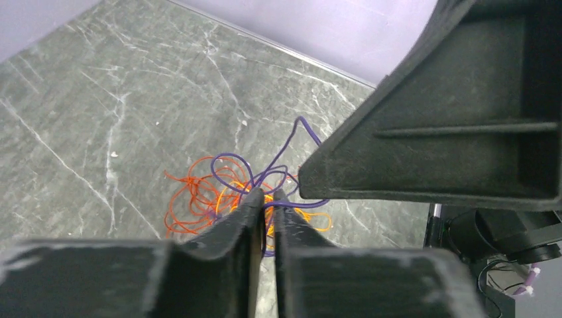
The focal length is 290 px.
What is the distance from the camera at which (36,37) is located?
484mm

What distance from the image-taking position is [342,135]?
0.102m

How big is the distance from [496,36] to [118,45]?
57.8 cm

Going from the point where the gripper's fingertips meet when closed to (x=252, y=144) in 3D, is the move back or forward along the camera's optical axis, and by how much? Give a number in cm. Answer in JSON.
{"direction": "forward", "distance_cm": 29.7}

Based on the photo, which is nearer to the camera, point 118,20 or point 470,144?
point 470,144

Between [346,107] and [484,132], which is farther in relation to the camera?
[346,107]

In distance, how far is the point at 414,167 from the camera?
99mm

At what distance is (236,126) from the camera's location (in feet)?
1.504

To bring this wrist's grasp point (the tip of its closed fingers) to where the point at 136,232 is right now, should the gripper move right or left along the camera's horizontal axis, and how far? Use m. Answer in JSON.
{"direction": "left", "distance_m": 0.173}

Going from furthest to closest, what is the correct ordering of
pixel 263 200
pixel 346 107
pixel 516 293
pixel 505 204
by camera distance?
pixel 346 107 > pixel 516 293 > pixel 263 200 > pixel 505 204

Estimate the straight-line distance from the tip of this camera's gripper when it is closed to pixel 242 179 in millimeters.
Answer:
268

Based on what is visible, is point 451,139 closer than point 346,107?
Yes

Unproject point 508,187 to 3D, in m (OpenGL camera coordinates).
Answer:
(0.075, -0.009, -0.092)

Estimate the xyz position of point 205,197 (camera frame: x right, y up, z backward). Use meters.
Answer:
(-0.103, -0.050, -0.390)

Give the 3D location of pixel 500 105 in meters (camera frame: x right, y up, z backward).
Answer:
(0.070, 0.018, -0.090)

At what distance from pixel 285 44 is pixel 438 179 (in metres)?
0.585

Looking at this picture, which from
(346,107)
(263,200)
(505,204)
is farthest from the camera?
(346,107)

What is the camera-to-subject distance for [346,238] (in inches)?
15.45

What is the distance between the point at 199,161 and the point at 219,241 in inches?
13.85

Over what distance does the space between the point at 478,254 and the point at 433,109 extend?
0.369 m

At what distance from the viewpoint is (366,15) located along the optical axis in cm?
50.8

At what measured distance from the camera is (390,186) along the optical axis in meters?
0.102

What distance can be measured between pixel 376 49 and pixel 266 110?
9.98 inches

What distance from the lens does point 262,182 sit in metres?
0.413

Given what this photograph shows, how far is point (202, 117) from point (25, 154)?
240 millimetres

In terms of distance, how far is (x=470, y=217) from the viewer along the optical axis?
373mm

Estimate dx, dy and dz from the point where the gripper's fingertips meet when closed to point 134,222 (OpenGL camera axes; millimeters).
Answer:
(-179, -60, -211)
